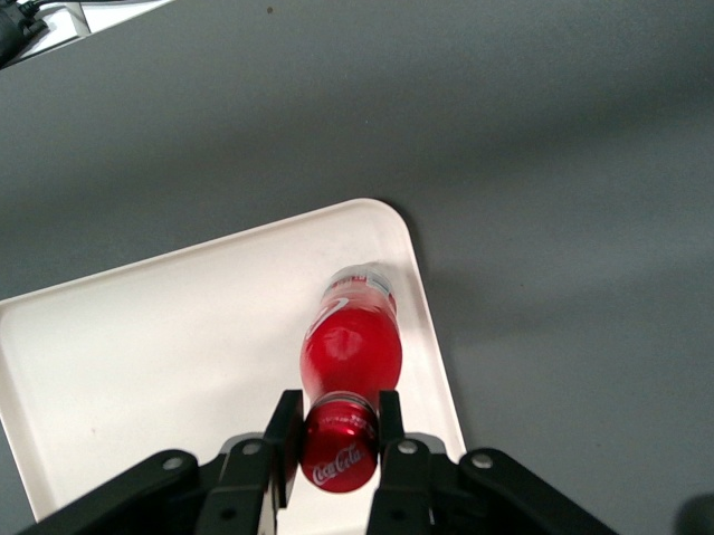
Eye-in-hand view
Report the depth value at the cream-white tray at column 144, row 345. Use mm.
348 mm
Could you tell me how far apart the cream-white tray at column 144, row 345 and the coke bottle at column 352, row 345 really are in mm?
242 mm
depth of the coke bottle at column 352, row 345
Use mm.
179 mm
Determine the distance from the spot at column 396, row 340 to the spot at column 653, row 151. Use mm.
248 mm
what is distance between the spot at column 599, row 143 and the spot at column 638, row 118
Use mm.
31 mm
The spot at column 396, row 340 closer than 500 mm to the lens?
yes
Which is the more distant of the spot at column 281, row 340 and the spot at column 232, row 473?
the spot at column 281, row 340
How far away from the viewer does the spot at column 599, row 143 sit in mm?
303 mm
